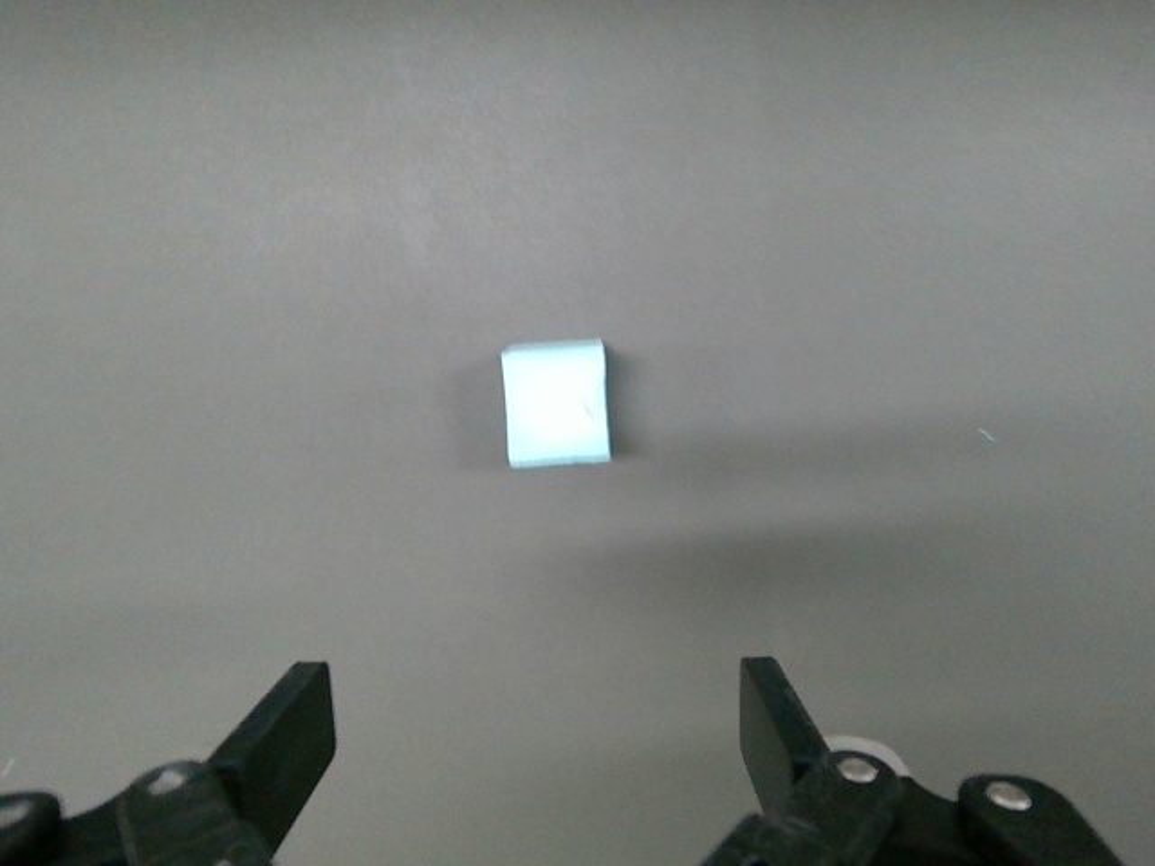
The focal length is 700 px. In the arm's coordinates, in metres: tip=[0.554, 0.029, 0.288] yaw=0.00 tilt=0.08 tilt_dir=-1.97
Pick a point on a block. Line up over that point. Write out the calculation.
Block: pixel (554, 403)
Where the gripper would land: (581, 464)
Error right in the picture ~ -0.014 m
Error up in the picture ~ 0.043 m
Picture right, in the arm's axes = (cos(yaw), sin(yaw)) = (cos(0.00), sin(0.00)) = (1.000, 0.000)
Picture up, in the arm's axes = (-sin(yaw), cos(yaw)) = (0.000, 1.000)
Move = error right * picture right + error up * picture up = -0.014 * (1.000, 0.000) + 0.043 * (0.000, 1.000) = (-0.014, 0.043) m
Target = tip + move = (0.554, 0.029) + (-0.014, 0.043) = (0.540, 0.072) m
Distance to move = sqrt((-0.014)**2 + 0.043**2) = 0.045 m
Already lined up (within 0.02 m)? 0.045 >= 0.02, so no
